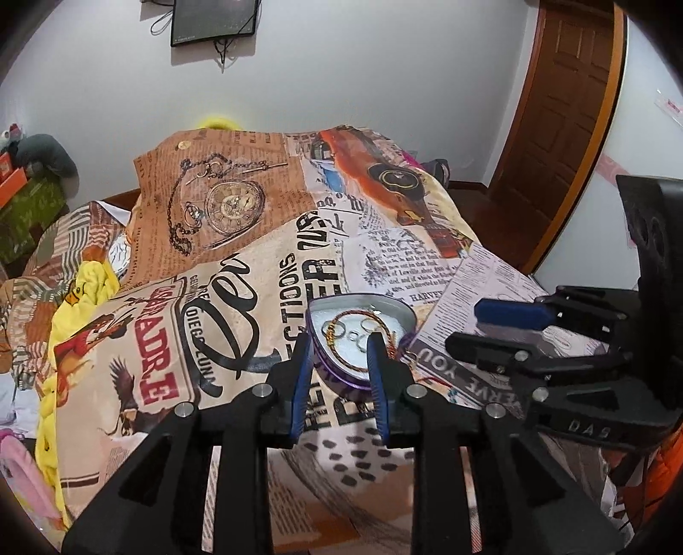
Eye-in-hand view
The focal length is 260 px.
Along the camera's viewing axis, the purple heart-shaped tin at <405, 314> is 241 millimeters out.
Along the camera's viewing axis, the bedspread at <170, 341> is 212 millimeters out.
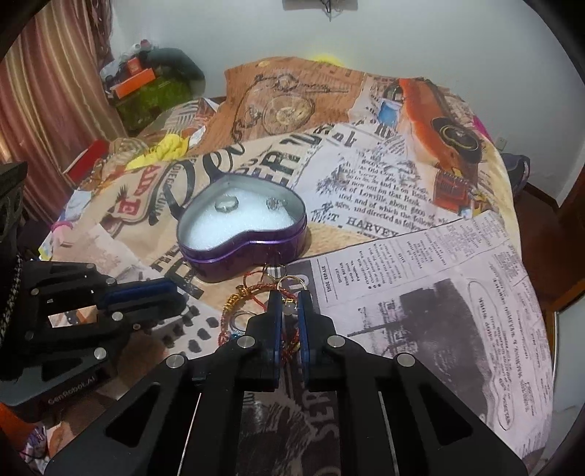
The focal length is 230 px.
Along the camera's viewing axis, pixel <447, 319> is 125 millimeters out.
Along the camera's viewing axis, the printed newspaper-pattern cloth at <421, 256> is 164 millimeters out.
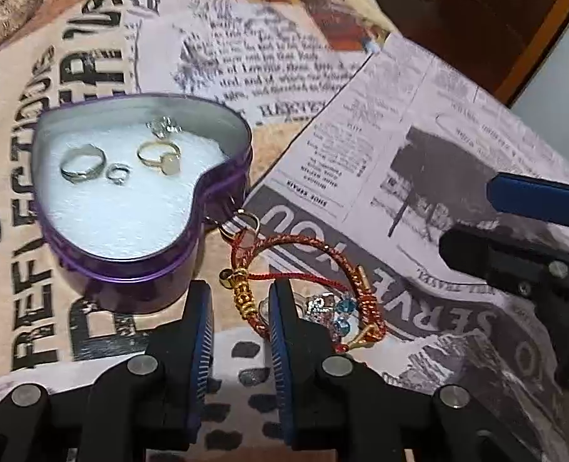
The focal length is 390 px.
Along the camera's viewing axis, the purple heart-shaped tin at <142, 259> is 116 millimeters out.
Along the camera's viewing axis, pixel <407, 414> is 70 millimeters out.
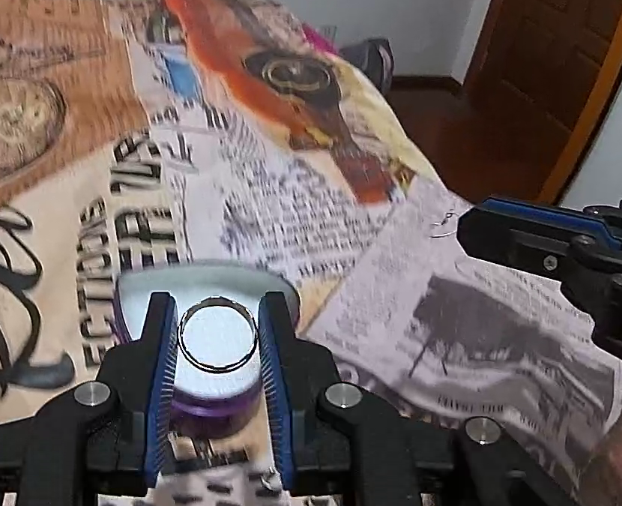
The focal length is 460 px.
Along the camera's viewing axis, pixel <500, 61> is 1918 millimeters out.
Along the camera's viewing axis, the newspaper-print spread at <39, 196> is 319 millimeters out.
